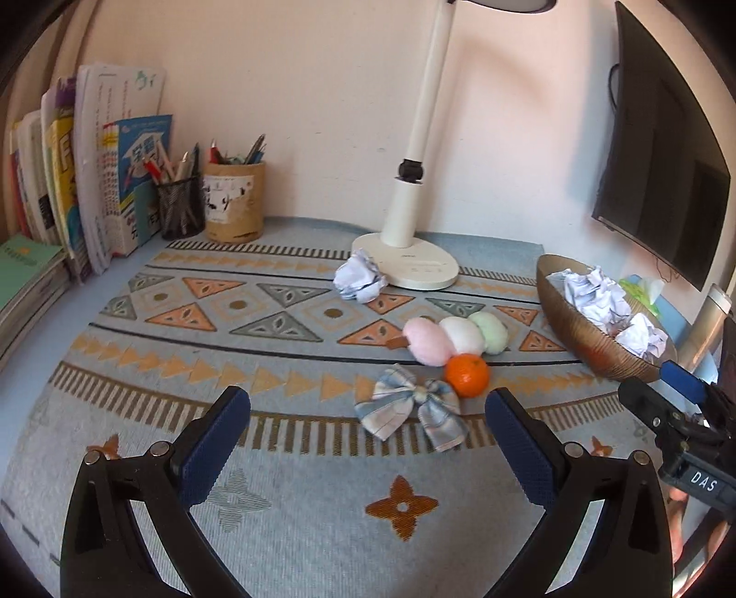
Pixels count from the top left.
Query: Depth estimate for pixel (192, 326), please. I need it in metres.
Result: Close to 0.233 metres.
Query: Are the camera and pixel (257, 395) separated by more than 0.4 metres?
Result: No
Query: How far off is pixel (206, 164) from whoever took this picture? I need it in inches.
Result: Maybe 12.6 inches.
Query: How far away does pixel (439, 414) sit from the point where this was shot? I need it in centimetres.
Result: The camera is 18.6 centimetres from pixel (439, 414).
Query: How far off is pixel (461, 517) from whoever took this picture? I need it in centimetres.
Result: That's 13.3 centimetres.
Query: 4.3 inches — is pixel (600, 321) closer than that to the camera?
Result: No
